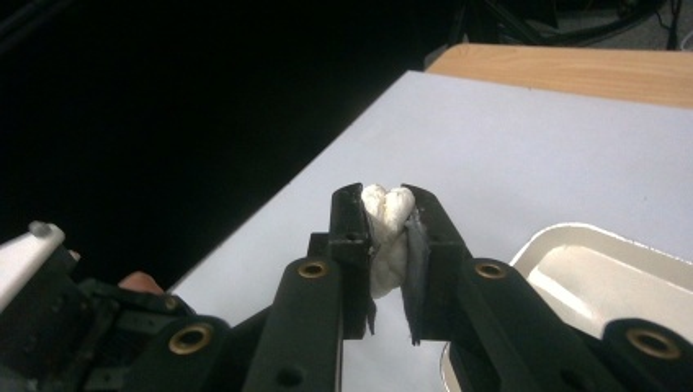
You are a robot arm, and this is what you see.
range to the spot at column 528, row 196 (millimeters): 299
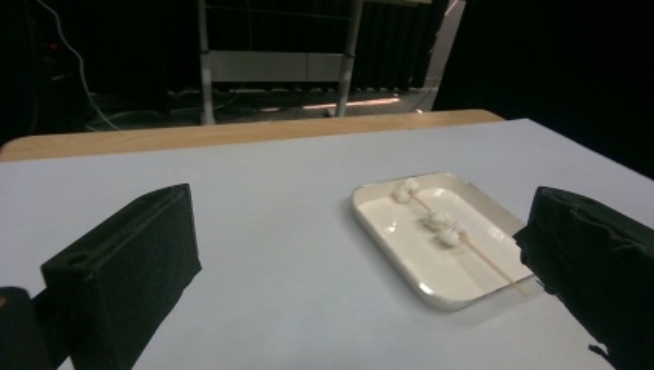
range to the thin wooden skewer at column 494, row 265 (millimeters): 289
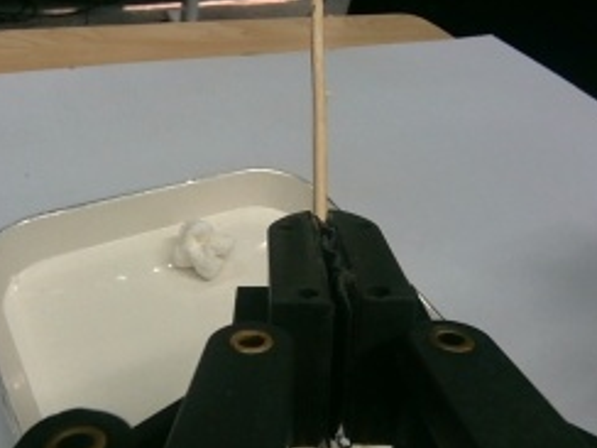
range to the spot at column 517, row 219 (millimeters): 306
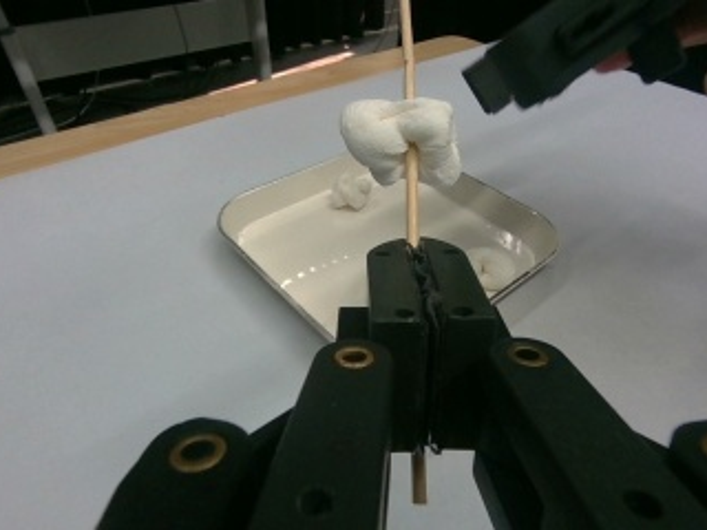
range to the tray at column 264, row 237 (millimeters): 283
